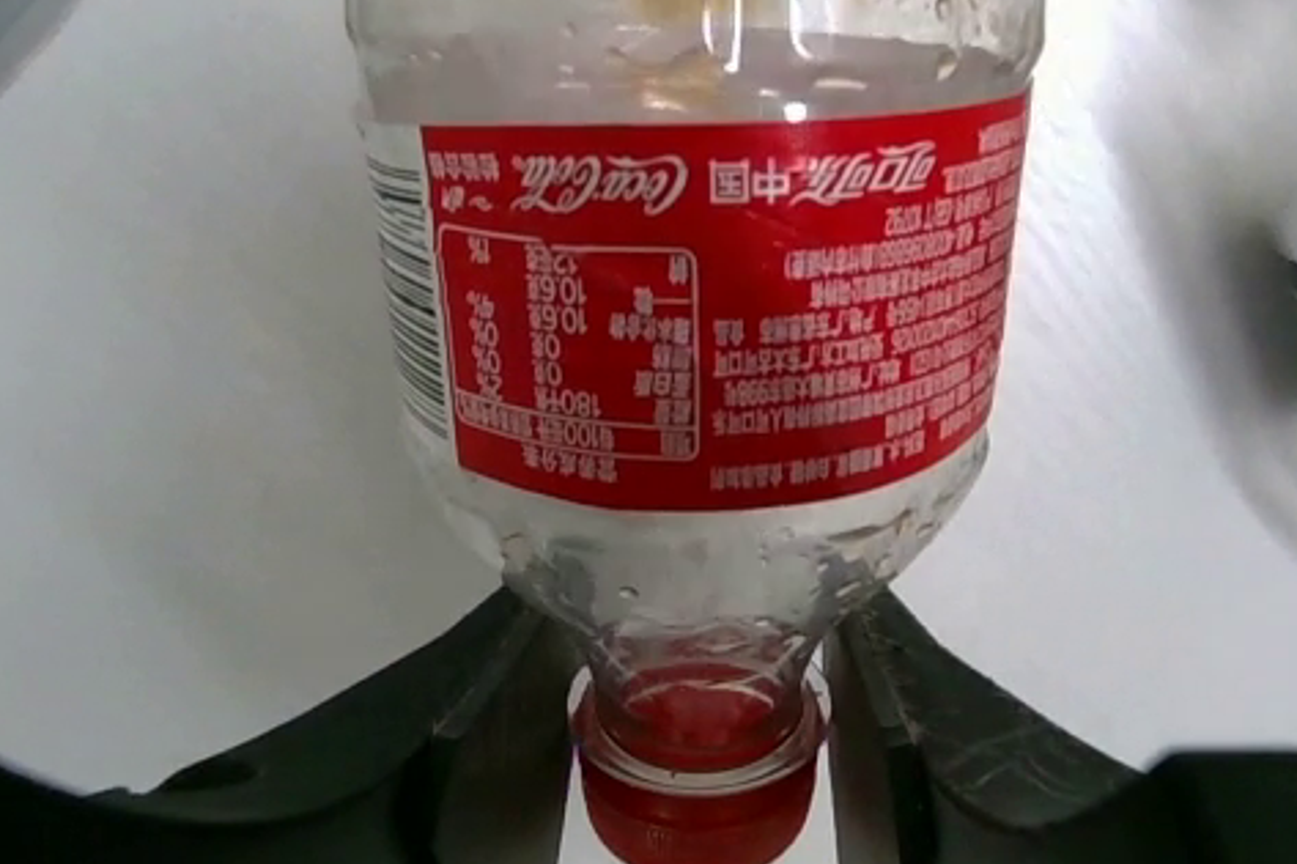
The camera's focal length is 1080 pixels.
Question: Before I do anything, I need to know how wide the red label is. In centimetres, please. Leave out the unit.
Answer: 3.1

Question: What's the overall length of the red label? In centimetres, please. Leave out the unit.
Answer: 5.1

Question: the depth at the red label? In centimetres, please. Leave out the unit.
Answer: 8.3

